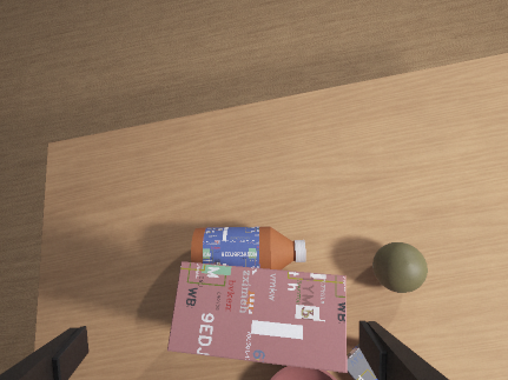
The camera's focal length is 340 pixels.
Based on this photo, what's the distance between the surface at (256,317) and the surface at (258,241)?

roughly 0.19 m

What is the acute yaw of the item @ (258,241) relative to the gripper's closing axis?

roughly 2°

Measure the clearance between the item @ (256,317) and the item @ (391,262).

roughly 0.08 m

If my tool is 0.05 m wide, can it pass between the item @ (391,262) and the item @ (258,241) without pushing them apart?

yes

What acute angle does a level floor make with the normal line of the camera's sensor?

roughly 69°

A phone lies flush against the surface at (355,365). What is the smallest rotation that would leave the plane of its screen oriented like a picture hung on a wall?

roughly 89°

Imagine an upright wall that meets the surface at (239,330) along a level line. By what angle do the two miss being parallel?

roughly 90°

